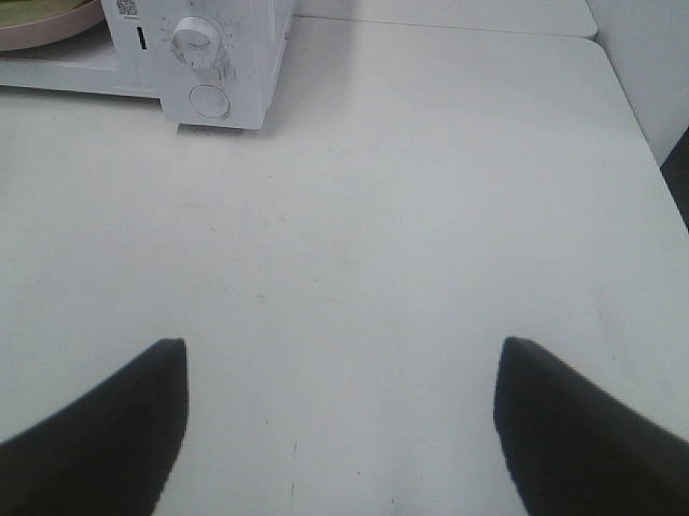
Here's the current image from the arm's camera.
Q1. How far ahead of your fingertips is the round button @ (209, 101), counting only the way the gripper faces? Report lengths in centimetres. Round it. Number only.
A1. 41

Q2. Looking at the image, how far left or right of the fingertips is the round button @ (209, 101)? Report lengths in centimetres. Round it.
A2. 11 to the left

